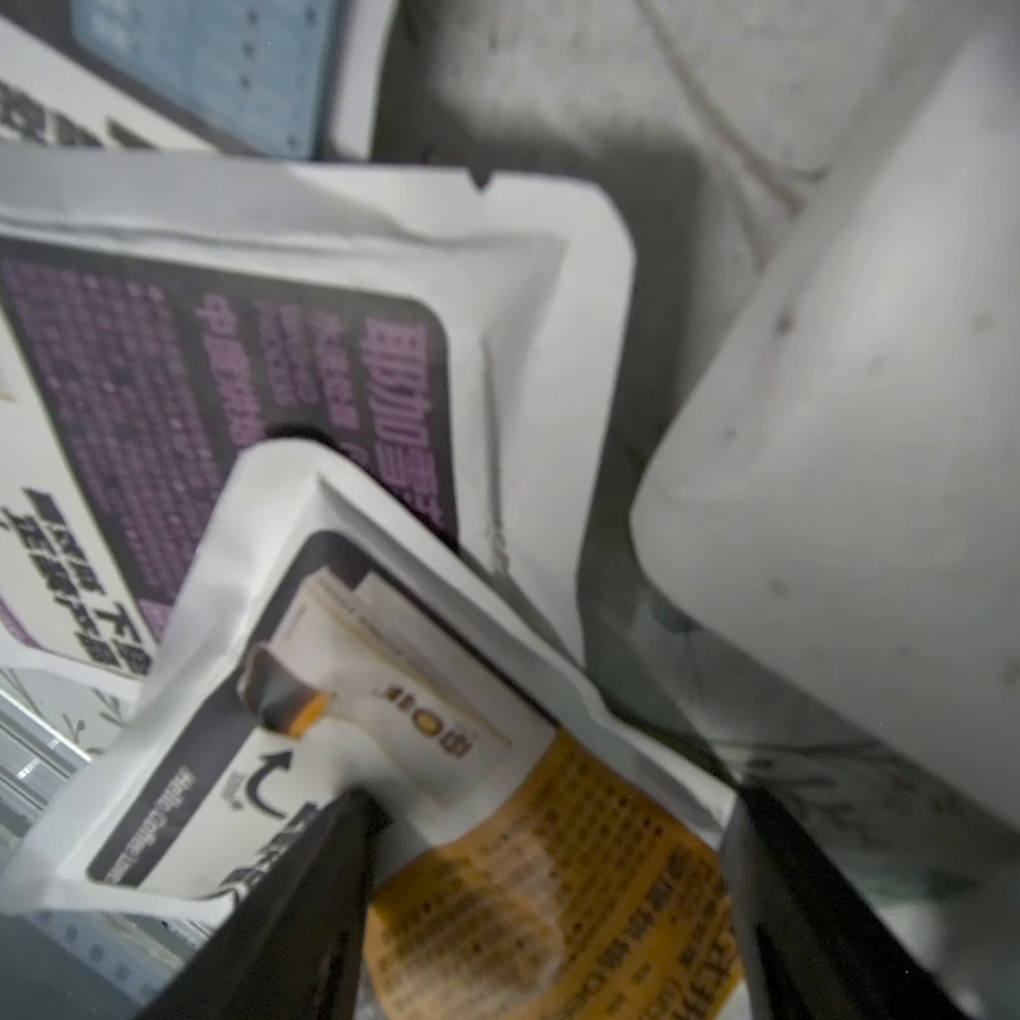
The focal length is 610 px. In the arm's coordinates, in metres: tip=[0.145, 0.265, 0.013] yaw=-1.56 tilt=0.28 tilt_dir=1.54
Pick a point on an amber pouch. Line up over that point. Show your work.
Amber pouch: at (611, 891)
Going straight down, the gripper lands at: (563, 831)
Error right in the picture ≈ 0.009 m
Error up in the picture ≈ -0.001 m
Picture right, in the arm's axes = (cos(yaw), sin(yaw)) = (cos(-1.56), sin(-1.56)) = (0.011, -1.000)
Picture up, in the arm's axes = (-sin(yaw), cos(yaw)) = (1.000, 0.011)
Move = error right * picture right + error up * picture up = 0.009 * (0.011, -1.000) + (-0.001) * (1.000, 0.011) = (-0.001, -0.009) m
Goal = tip + move = (0.145, 0.265) + (-0.001, -0.009) = (0.144, 0.256) m
Length of the move = sqrt((-0.001)^2 + (-0.009)^2) = 0.009 m
Already lined up (within 0.02 m)? 0.009 < 0.02, so yes
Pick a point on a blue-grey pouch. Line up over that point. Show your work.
Blue-grey pouch: at (204, 32)
Going straight down, the gripper lands at: (563, 831)
Error right in the picture ≈ -0.033 m
Error up in the picture ≈ 0.097 m
Picture right, in the arm's axes = (cos(yaw), sin(yaw)) = (cos(-1.56), sin(-1.56)) = (0.011, -1.000)
Picture up, in the arm's axes = (-sin(yaw), cos(yaw)) = (1.000, 0.011)
Move = error right * picture right + error up * picture up = -0.033 * (0.011, -1.000) + 0.097 * (1.000, 0.011) = (0.097, 0.034) m
Goal = tip + move = (0.145, 0.265) + (0.097, 0.034) = (0.242, 0.299) m
Length of the move = sqrt(0.097^2 + 0.034^2) = 0.103 m
Already lined up (within 0.02 m)? 0.103 >= 0.02, so no
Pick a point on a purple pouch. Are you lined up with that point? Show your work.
Purple pouch: at (186, 371)
Going straight down, the gripper lands at: (563, 831)
Error right in the picture ≈ -0.046 m
Error up in the picture ≈ 0.066 m
Picture right, in the arm's axes = (cos(yaw), sin(yaw)) = (cos(-1.56), sin(-1.56)) = (0.011, -1.000)
Picture up, in the arm's axes = (-sin(yaw), cos(yaw)) = (1.000, 0.011)
Move = error right * picture right + error up * picture up = -0.046 * (0.011, -1.000) + 0.066 * (1.000, 0.011) = (0.065, 0.047) m
Goal = tip + move = (0.145, 0.265) + (0.065, 0.047) = (0.210, 0.312) m
Length of the move = sqrt(0.065^2 + 0.047^2) = 0.080 m
Lined up (within 0.02 m)? 0.080 >= 0.02, so no
